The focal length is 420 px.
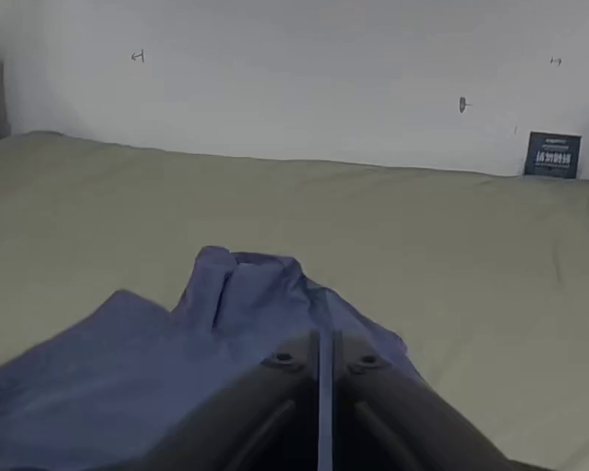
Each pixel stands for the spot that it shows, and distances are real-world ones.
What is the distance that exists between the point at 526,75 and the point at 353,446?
1.211m

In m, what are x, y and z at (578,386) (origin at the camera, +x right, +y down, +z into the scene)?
(0.330, 0.199, 0.416)

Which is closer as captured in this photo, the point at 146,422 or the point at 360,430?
the point at 360,430

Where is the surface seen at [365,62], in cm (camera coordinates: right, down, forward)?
(18.9, -46.6, 106.0)

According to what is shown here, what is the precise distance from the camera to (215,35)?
3.576ft

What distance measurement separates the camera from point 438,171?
3.551 ft

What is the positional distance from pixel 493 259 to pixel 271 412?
0.688 m

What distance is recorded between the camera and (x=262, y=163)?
1.097 m

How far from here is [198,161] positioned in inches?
42.37

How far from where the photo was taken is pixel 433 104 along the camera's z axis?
108.2 centimetres

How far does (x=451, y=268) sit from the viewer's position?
0.658 m

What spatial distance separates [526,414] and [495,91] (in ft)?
3.050

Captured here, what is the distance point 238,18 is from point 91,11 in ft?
1.667

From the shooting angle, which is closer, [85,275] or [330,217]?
[85,275]

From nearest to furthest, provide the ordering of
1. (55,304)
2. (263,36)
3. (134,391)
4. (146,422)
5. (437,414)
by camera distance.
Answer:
(437,414)
(146,422)
(134,391)
(55,304)
(263,36)

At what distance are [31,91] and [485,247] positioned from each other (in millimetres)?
1499

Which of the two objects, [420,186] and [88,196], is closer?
[88,196]

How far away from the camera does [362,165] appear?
1100mm

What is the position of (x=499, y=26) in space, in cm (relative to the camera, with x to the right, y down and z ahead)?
(55.8, -55.1, 95.1)

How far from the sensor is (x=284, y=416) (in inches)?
3.28

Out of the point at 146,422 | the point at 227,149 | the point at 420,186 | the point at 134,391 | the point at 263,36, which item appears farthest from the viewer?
the point at 227,149

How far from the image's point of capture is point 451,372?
1.521 ft

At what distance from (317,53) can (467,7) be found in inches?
17.15
